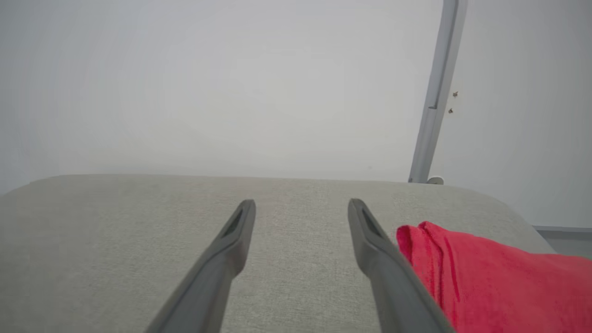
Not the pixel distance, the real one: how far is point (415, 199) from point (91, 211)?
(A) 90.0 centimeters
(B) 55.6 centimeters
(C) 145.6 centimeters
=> B
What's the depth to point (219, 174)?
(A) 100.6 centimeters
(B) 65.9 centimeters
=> B
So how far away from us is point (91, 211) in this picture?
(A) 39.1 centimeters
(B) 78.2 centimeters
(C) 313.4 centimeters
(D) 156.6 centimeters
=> A
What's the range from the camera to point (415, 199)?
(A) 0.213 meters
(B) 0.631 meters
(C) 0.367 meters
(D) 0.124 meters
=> C
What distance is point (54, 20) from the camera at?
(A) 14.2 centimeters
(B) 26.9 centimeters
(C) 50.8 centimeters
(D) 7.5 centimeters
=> C
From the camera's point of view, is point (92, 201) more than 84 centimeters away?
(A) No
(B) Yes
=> A
